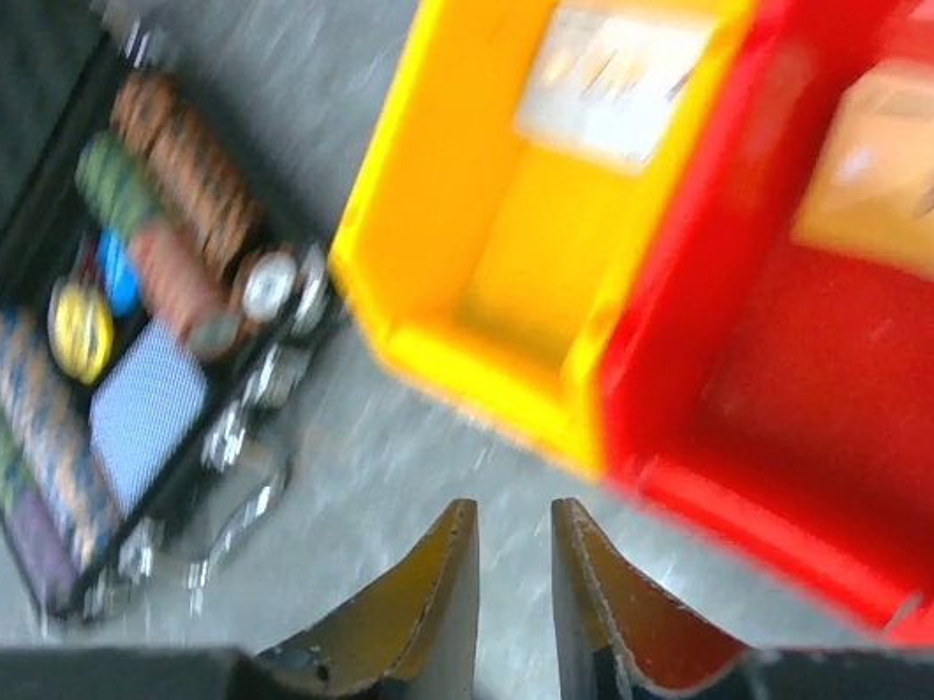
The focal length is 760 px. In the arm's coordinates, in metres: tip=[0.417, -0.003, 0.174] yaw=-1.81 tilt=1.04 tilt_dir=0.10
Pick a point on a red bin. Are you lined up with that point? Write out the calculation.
Red bin: at (853, 413)
Where the gripper would land, going straight down: (695, 497)
Gap right in the picture ≈ 0.044 m
Gap up in the picture ≈ 0.029 m
Picture right, in the arm's axes = (cos(yaw), sin(yaw)) = (cos(-1.81), sin(-1.81)) = (-0.237, -0.972)
Picture up, in the arm's axes = (-sin(yaw), cos(yaw)) = (0.972, -0.237)
Move = gap right × picture right + gap up × picture up = 0.044 × (-0.237, -0.972) + 0.029 × (0.972, -0.237) = (0.018, -0.050) m
Target = tip + move = (0.417, -0.003) + (0.018, -0.050) = (0.435, -0.053) m
Distance to move = √(0.018² + (-0.050)²) = 0.053 m
Lined up (within 0.02 m)? 0.053 ≥ 0.02, so no
